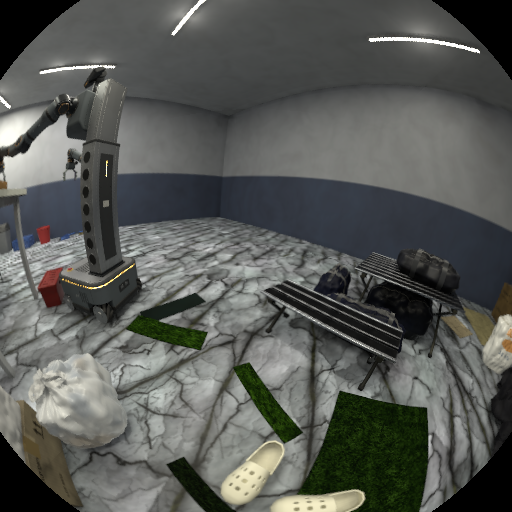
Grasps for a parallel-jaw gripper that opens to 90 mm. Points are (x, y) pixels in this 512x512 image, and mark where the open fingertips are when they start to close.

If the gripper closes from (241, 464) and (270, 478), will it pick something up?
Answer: Yes

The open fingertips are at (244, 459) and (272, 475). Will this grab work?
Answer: Yes

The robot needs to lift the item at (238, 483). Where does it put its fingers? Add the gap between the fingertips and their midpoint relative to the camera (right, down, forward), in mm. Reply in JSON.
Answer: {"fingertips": [[240, 464], [270, 478]], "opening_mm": 90, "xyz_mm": [-3, 556, 245]}

